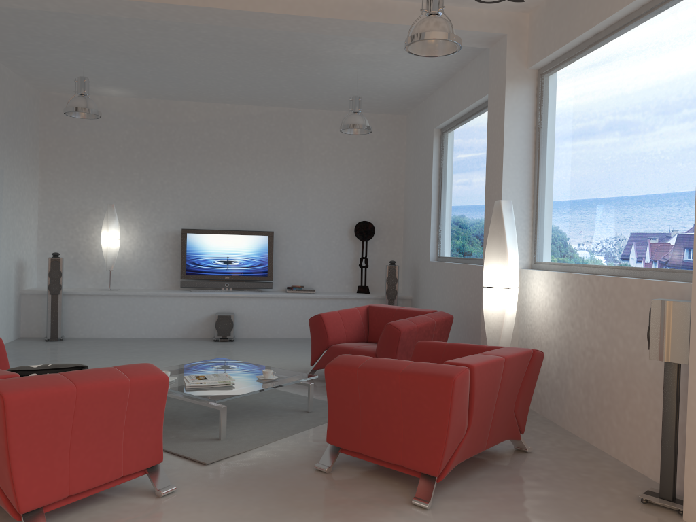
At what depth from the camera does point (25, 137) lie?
27.1 ft

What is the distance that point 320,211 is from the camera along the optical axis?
948 cm

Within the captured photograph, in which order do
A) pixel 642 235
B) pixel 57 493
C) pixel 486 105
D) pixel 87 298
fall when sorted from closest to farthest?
pixel 57 493
pixel 642 235
pixel 486 105
pixel 87 298

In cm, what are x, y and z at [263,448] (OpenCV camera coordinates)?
(-56, 124, 399)

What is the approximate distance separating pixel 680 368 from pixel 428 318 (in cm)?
277

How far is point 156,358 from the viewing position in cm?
702

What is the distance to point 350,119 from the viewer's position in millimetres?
6892

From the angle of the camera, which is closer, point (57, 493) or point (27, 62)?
point (57, 493)

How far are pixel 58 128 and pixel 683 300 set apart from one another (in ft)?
28.0

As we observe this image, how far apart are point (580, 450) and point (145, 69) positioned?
6480 millimetres

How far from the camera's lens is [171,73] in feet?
25.0

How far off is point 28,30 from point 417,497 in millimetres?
5993

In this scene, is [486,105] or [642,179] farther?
[486,105]

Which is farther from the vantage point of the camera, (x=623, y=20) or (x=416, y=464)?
(x=623, y=20)

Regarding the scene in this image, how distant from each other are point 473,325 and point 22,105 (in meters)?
6.58

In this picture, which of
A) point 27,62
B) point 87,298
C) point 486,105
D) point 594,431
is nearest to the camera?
point 594,431

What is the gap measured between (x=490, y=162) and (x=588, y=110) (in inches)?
47.0

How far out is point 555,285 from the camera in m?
4.83

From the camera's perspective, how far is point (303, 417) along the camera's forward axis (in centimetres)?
473

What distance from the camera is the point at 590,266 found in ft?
14.9

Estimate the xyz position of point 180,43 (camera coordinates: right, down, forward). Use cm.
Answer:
(-180, -234, 648)

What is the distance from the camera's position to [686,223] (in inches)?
141

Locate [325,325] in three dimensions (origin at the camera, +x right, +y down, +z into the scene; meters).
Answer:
(-0.22, 0.64, 5.99)
